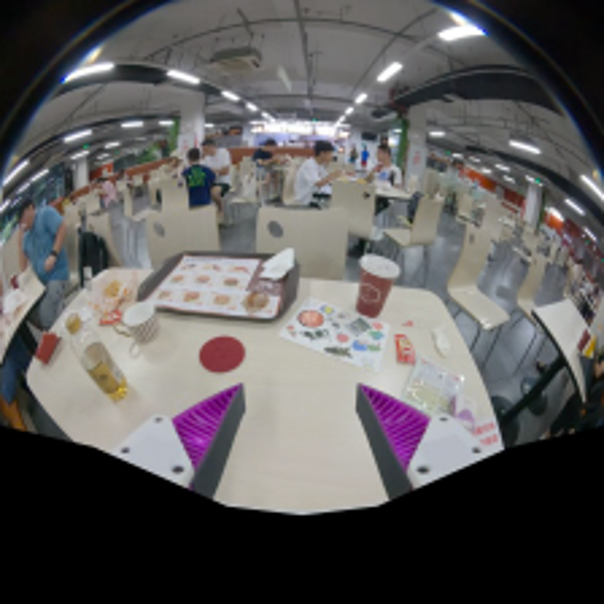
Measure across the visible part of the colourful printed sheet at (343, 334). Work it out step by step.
Real size ~ 20.3 cm
Endpoints: (295, 317), (384, 349)
Size in the image = sqrt((384 - 295)**2 + (349 - 317)**2) = 95 px
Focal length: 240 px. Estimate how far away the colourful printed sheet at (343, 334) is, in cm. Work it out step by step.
Distance from the camera = focal length * real size / size in the image = 240 * 20.3 / 95 = 51.3 cm
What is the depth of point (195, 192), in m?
2.057
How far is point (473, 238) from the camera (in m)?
1.064
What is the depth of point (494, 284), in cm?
233.2
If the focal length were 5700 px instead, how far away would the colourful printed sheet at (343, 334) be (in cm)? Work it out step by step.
Distance from the camera = focal length * real size / size in the image = 5700 * 20.3 / 95 = 1218.0 cm
